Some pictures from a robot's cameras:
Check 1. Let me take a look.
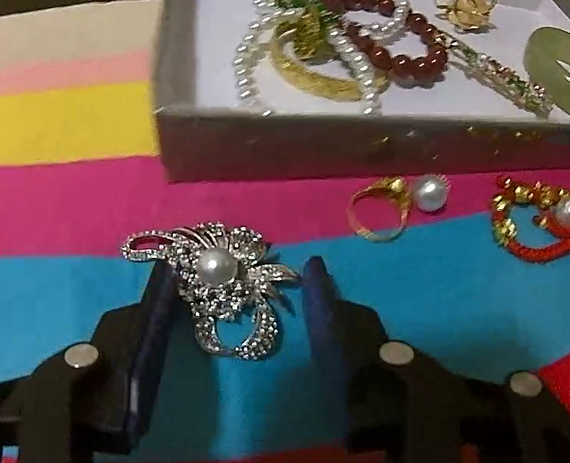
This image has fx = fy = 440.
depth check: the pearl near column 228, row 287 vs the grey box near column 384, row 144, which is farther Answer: Depth comparison of the pearl near column 228, row 287 and the grey box near column 384, row 144: the farther is the grey box.
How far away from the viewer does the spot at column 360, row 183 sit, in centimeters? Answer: The camera sees the spot at column 360, row 183 at a depth of 16.4cm.
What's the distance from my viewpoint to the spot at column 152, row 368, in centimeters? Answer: Seen from the camera, the spot at column 152, row 368 lies at a depth of 8.9cm.
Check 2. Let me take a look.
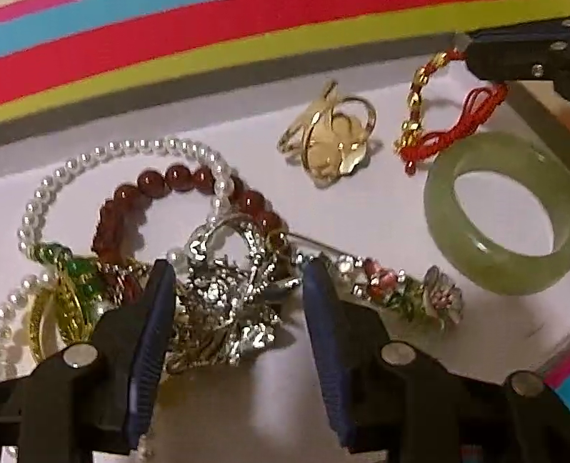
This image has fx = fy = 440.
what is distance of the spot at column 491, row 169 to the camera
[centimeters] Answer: From the viewpoint of this photo, the spot at column 491, row 169 is 19.7cm away.
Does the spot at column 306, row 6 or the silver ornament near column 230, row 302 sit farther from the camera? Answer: Measured from the camera, the farther of the spot at column 306, row 6 and the silver ornament near column 230, row 302 is the spot at column 306, row 6.
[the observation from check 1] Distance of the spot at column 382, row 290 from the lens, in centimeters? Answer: The estimated depth of the spot at column 382, row 290 from the camera is 14.1cm.
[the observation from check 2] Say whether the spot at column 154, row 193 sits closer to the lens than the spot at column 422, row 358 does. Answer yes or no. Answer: no
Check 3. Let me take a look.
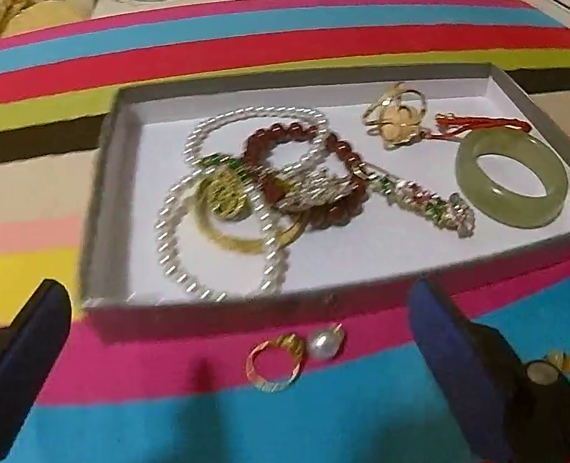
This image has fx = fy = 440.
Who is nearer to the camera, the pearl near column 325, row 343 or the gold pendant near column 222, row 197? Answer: Between the pearl near column 325, row 343 and the gold pendant near column 222, row 197, the one closer to the camera is the pearl.
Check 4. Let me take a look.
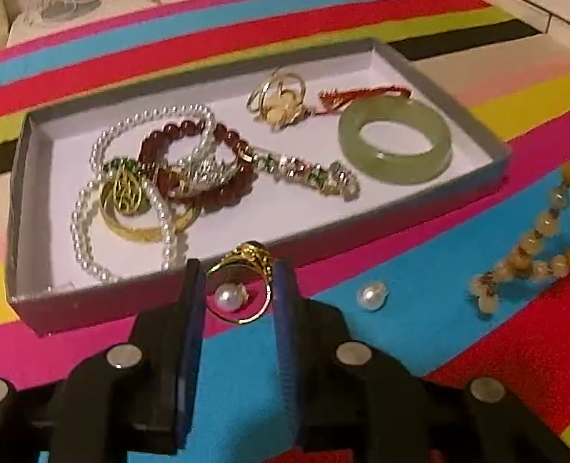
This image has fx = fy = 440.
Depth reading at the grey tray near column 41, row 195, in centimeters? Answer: From where the picture was taken, the grey tray near column 41, row 195 is about 25.4cm away.
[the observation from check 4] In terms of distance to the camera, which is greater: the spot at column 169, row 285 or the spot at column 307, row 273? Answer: Of the spot at column 169, row 285 and the spot at column 307, row 273, the more distant from the viewpoint is the spot at column 307, row 273.
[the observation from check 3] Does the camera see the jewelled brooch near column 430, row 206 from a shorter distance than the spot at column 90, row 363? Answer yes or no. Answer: no
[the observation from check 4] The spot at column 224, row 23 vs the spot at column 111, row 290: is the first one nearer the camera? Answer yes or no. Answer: no
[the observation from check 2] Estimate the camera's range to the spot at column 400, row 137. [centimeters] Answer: In camera coordinates, the spot at column 400, row 137 has a depth of 21.1cm.
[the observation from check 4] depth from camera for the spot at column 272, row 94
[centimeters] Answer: Looking through the camera, the spot at column 272, row 94 is about 31.3cm away.
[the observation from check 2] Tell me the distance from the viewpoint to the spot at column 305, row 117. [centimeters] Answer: Looking through the camera, the spot at column 305, row 117 is about 17.1cm away.
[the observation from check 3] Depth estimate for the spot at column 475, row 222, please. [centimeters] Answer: The range from the camera to the spot at column 475, row 222 is 23.7cm.
